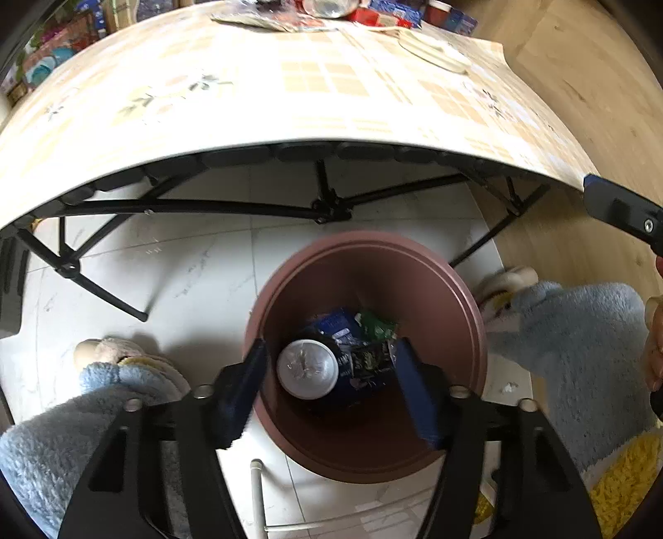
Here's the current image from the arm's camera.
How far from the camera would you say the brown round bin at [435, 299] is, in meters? approx. 0.307 m
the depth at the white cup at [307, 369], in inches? approx. 13.5 in
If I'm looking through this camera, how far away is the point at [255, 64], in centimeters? approx. 11.9 cm
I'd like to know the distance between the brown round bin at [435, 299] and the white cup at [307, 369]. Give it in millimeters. approx. 200 mm
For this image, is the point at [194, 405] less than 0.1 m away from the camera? yes
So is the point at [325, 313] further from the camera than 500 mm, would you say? no
